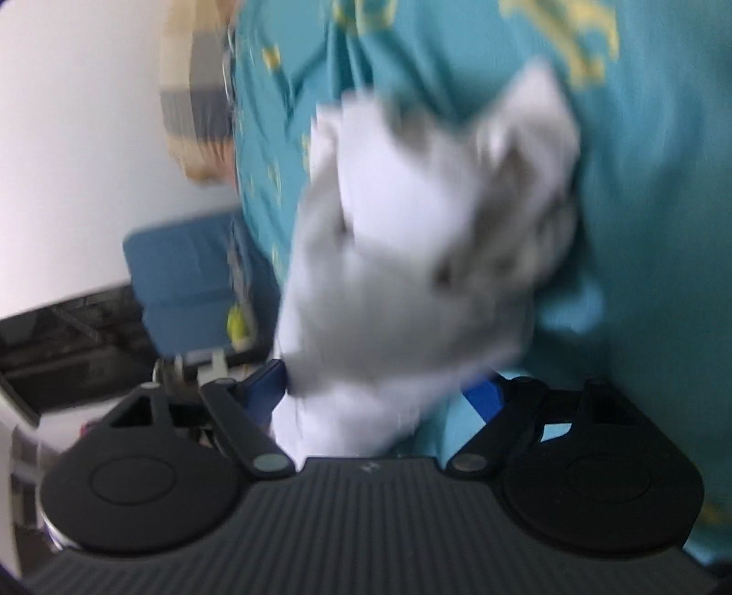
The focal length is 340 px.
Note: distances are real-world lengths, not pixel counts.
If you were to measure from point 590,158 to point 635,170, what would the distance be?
0.02 metres

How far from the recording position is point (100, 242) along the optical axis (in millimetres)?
1115

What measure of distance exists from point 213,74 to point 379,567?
103.3 cm

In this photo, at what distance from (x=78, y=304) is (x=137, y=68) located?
117.3cm

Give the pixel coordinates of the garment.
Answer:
[426, 238]

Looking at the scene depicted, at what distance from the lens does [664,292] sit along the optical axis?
8.2cm

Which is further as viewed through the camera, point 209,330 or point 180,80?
point 209,330

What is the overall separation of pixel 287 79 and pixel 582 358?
0.44 m

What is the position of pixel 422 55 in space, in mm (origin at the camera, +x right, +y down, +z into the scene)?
(29, -128, 159)

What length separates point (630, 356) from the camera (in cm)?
9.6

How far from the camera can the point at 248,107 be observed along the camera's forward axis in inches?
23.16

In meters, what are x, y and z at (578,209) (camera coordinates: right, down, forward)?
(0.075, -0.027, 0.105)

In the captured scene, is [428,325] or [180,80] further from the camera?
[180,80]

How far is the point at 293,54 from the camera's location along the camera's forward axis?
1.149ft

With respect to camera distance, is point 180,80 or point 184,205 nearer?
point 180,80

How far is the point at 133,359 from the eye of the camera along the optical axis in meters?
1.61

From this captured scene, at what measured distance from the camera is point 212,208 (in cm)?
131.8

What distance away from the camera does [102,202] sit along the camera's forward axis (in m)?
1.03
